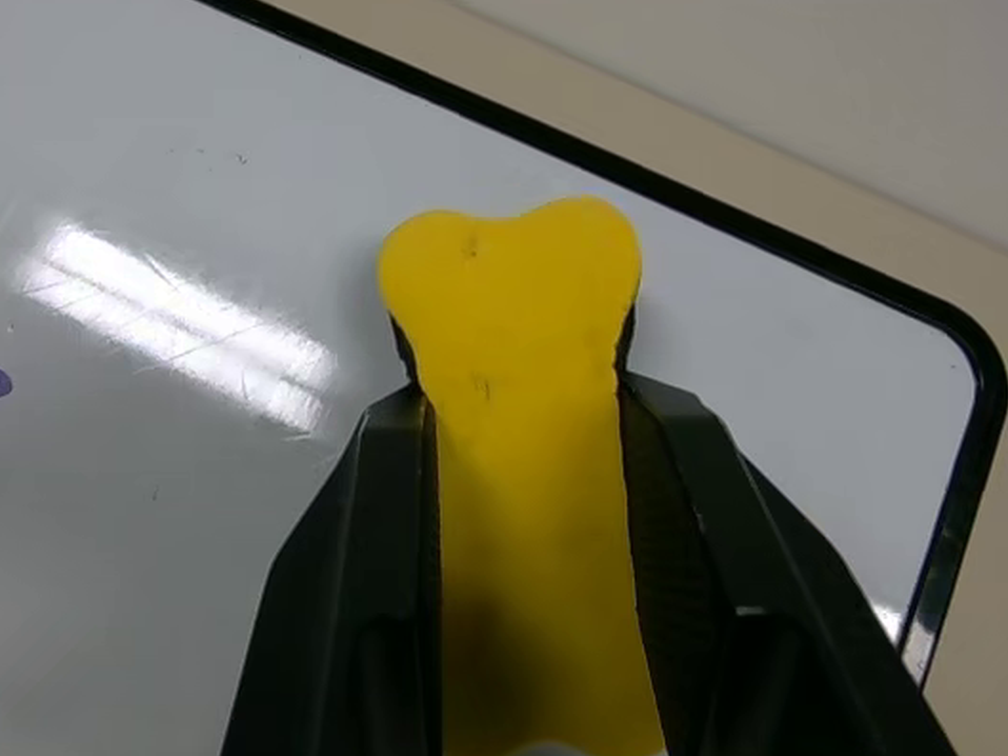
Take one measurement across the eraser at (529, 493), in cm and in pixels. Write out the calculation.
Real size ≈ 6.8 cm
Opposite edges: (505, 217), (552, 741)
Size in pixels = √((552 - 505)² + (741 - 217)²) = 526 px
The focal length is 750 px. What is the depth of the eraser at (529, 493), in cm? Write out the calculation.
Distance = focal length · real size / size in pixels = 750 · 6.8 / 526 = 9.7 cm
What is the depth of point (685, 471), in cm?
7.4
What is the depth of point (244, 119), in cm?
12.9
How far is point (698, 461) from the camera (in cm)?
7.5
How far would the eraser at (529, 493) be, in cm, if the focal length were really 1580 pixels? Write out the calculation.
Distance = focal length · real size / size in pixels = 1580 · 6.8 / 526 = 20.4 cm
